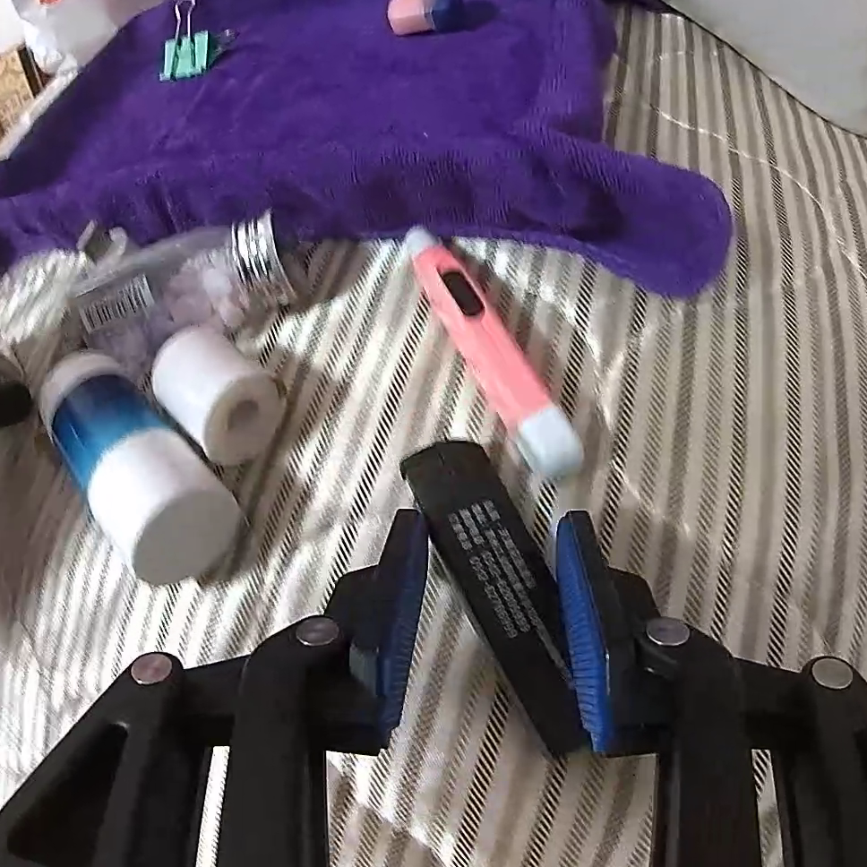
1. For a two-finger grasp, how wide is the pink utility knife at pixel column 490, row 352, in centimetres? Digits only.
1.5
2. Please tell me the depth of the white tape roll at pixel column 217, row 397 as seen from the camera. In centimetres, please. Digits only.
12.9
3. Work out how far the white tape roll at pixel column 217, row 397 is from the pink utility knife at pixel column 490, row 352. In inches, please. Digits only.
2.8
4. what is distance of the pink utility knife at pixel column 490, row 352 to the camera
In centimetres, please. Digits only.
14.0
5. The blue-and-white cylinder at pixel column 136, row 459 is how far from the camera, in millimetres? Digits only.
118
